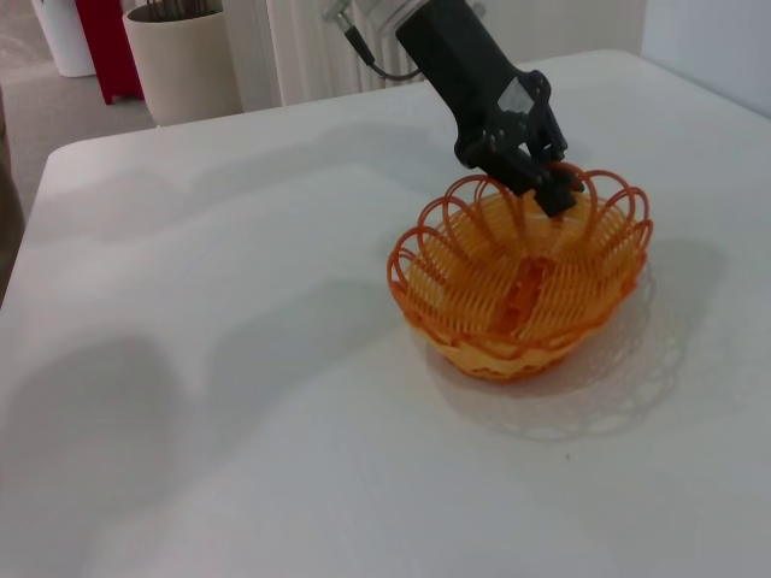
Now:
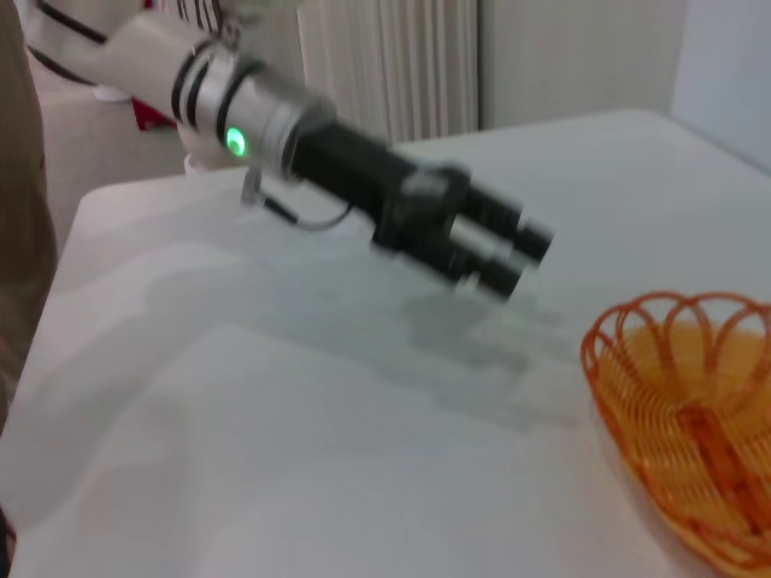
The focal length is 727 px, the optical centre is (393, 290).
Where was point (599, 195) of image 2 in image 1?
[574, 129]
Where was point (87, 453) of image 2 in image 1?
[72, 388]
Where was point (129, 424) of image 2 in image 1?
[114, 359]
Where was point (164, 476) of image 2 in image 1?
[152, 404]
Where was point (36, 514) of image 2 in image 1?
[24, 446]
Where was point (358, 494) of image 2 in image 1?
[347, 410]
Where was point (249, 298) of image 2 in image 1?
[229, 238]
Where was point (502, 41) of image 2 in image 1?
out of view
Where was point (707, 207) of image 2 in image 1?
[681, 135]
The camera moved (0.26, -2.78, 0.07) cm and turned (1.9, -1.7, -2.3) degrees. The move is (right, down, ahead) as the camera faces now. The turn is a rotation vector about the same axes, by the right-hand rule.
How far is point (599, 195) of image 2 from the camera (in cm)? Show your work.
Match in image 1: (574, 129)
Lens distortion: small
Corrected for the turn = (574, 129) rotated by (-1.9, 1.7, 2.3) degrees = (602, 161)
Shift in y = 161 − 195 = -34 px
Pixels from centre = 161 − 290 = -129 px
Depth = (focal length × move down − pixels from centre × move ahead) / shift = (727 × (-2.78) − (-129) × 0.07) / (-34) = (-2021.06 − (-9.03)) / (-34) = -2012.03 / (-34) = 59.2 cm
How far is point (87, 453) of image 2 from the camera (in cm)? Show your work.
Match in image 1: (72, 388)
Lens distortion: small
Corrected for the turn = (72, 388) rotated by (-1.9, 1.7, 2.3) degrees = (92, 399)
Shift in y = 399 − 453 = -54 px
Pixels from centre = 399 − 290 = 109 px
Depth = (focal length × move down − pixels from centre × move ahead) / shift = (727 × (-2.78) − 109 × 0.07) / (-54) = (-2021.06 − 7.63) / (-54) = -2028.69 / (-54) = 37.6 cm
